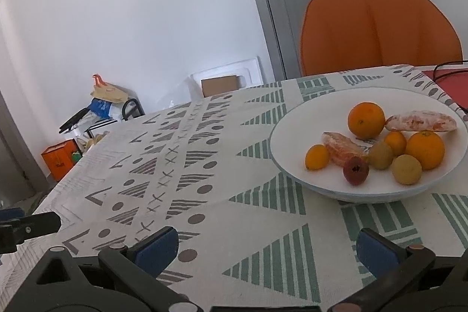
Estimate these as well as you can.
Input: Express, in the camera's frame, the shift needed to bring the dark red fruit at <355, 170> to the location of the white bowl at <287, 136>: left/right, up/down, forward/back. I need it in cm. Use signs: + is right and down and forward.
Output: -5.7, -3.6, 5.9
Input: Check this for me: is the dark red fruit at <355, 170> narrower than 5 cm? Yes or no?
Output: yes
